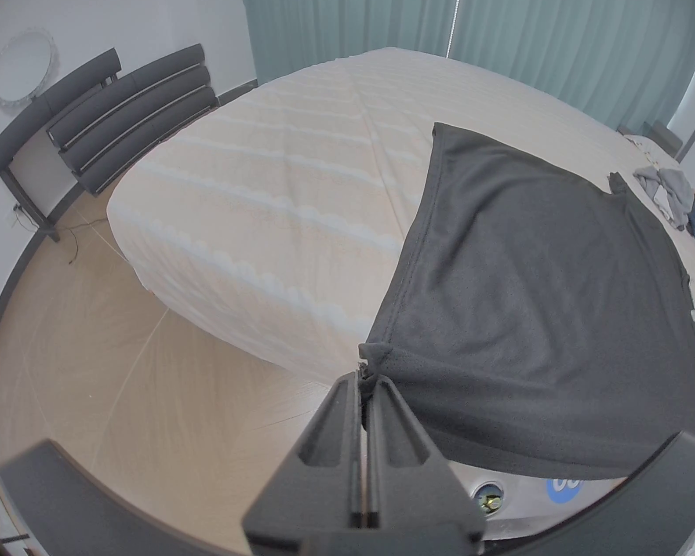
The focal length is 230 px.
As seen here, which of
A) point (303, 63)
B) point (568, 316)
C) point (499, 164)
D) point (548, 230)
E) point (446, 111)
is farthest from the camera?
point (303, 63)

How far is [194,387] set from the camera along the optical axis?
20.36 inches

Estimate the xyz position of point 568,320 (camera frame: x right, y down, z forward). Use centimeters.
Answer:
(19.1, 4.1, 14.5)

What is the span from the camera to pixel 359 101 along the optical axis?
355 mm

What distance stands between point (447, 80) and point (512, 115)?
0.25 metres

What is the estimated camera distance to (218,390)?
519mm

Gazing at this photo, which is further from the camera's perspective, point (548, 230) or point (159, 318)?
point (159, 318)

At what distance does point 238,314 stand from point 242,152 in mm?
213

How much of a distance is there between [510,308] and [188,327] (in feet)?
2.47

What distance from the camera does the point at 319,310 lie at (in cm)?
17.8

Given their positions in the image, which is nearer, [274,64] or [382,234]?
[382,234]

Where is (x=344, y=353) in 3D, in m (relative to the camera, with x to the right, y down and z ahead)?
(-0.003, 0.063, 0.189)

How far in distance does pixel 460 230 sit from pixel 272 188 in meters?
0.20

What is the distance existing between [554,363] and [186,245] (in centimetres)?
35.0

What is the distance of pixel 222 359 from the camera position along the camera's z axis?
557 millimetres

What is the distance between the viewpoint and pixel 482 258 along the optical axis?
0.18 metres

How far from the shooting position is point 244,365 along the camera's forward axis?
55.1 cm

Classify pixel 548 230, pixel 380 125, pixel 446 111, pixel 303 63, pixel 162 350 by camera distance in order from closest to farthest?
pixel 548 230 < pixel 380 125 < pixel 446 111 < pixel 162 350 < pixel 303 63

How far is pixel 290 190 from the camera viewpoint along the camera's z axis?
226mm

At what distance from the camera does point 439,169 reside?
24.0cm

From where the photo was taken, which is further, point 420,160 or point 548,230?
point 420,160

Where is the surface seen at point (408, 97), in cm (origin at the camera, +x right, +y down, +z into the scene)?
(12.3, -37.4, 38.1)

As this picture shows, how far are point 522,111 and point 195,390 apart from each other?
1.16m
